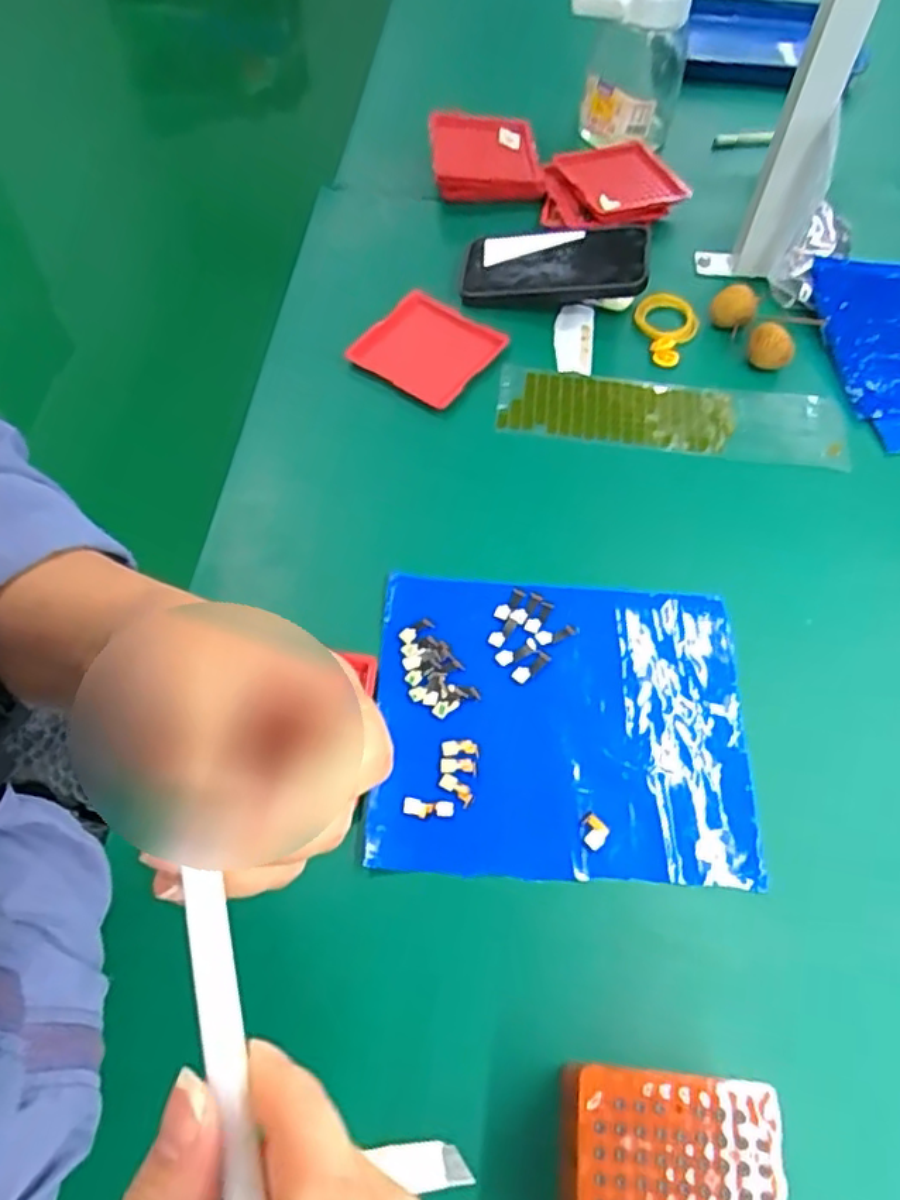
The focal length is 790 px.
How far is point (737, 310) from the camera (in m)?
0.66
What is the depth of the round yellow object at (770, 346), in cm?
65.1
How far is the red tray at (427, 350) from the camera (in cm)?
65.7
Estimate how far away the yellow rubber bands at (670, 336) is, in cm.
67.9
